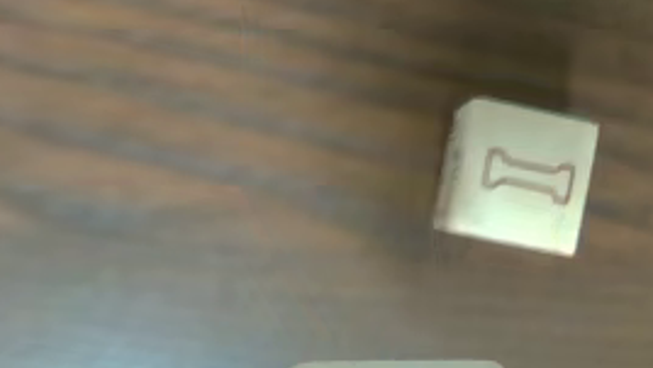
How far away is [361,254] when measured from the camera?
20.3cm

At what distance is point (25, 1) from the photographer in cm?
20.7

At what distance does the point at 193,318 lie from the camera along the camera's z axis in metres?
0.203

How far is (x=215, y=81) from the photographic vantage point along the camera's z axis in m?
0.205

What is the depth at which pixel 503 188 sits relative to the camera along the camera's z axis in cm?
17.3

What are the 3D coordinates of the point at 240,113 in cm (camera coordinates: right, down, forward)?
(-2.2, -1.8, 20.5)

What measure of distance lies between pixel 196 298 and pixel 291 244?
0.027m

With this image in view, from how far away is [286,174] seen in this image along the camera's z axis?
0.204m

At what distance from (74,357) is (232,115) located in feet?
0.234

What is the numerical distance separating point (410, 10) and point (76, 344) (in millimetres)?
119

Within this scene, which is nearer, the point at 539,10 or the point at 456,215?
the point at 456,215

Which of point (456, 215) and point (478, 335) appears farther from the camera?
point (478, 335)

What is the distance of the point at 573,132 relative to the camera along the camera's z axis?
0.173 meters

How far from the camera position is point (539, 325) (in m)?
0.202

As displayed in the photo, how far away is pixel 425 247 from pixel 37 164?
3.92 inches

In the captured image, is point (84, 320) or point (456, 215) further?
point (84, 320)

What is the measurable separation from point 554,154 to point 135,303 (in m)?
0.109

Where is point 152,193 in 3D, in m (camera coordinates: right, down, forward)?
(-0.043, 0.002, 0.205)

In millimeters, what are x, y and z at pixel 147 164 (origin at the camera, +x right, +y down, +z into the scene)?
(-45, -5, 205)

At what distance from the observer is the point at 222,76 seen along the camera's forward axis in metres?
0.205

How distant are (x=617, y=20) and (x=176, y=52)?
0.116 m
